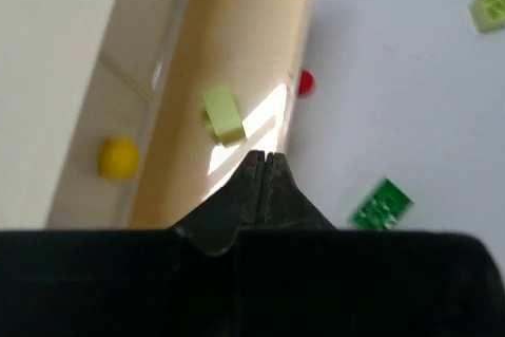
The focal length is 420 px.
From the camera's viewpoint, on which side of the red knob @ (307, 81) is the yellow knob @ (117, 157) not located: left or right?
Right
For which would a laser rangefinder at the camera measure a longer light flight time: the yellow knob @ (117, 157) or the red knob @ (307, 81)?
The red knob
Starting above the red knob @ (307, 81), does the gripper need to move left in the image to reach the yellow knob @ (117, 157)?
Yes
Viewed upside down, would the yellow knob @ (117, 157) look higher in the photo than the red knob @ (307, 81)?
Yes
